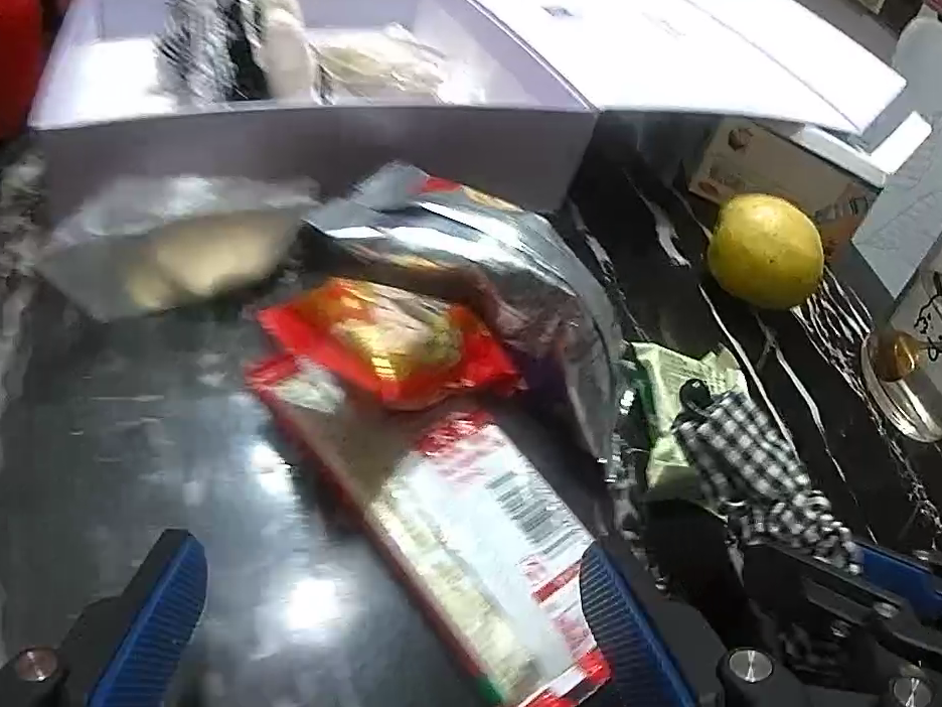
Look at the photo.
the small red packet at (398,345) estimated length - 8.0 cm
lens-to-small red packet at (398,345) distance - 15.3 cm
